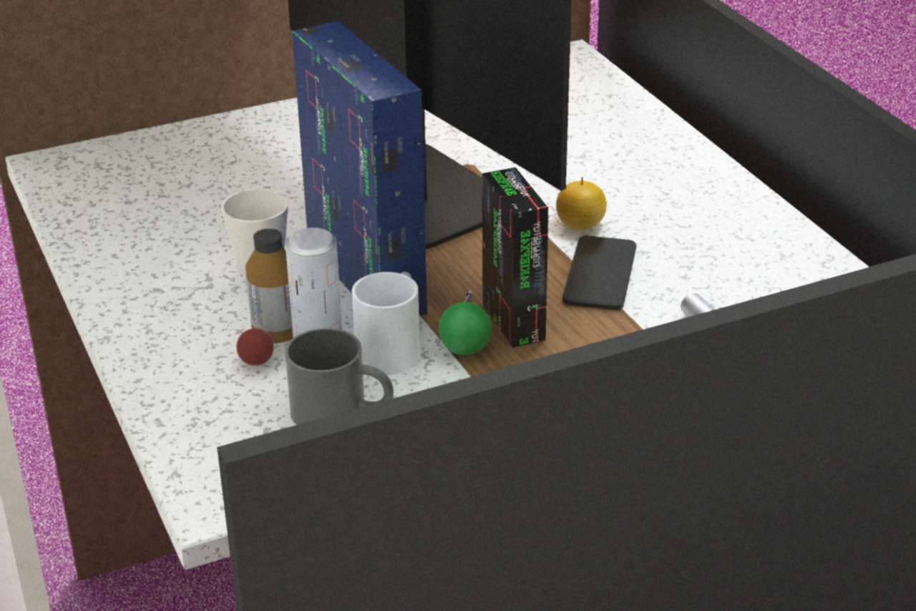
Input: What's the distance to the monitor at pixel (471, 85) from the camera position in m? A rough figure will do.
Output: around 1.8 m
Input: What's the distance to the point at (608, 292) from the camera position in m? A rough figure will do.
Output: around 1.8 m
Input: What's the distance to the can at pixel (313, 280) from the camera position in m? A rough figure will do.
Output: around 1.7 m
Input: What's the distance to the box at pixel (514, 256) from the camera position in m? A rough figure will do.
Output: around 1.7 m
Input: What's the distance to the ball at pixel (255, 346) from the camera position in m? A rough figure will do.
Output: around 1.7 m
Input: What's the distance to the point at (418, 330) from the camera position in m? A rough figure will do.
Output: around 1.7 m
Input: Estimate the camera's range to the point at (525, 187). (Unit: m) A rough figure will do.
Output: around 1.7 m
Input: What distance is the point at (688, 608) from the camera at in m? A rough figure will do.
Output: around 1.4 m
